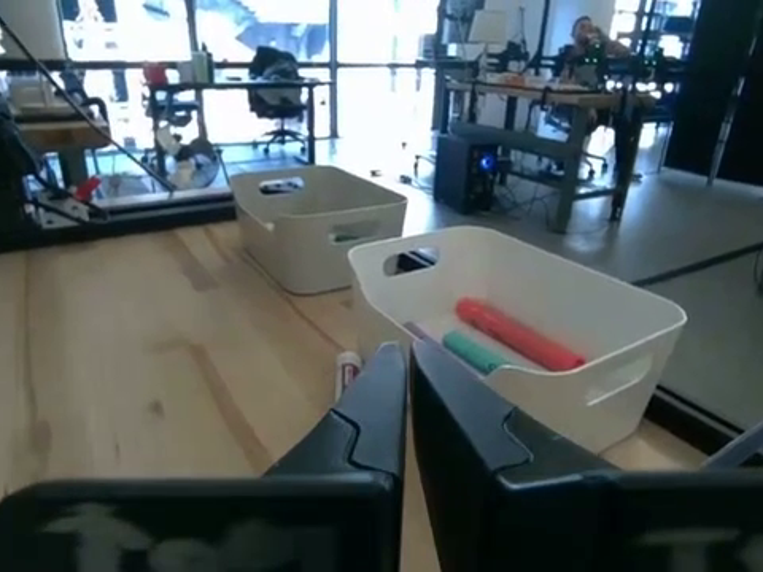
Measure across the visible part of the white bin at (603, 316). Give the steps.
Actual span ≈ 21.8 cm
Opposite edges: (349, 257), (655, 386)
Span in the image = √((655 − 349)² + (386 − 257)²) = 332 px
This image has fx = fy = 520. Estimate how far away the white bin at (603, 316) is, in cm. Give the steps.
Distance = focal length × actual span ÷ span in the image = 520 × 21.8 ÷ 332 = 34.1 cm
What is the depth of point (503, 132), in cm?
349.5
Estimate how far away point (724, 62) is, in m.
4.02
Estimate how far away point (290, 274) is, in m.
0.49
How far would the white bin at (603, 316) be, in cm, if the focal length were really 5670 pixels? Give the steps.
Distance = focal length × actual span ÷ span in the image = 5670 × 21.8 ÷ 332 = 372.3 cm
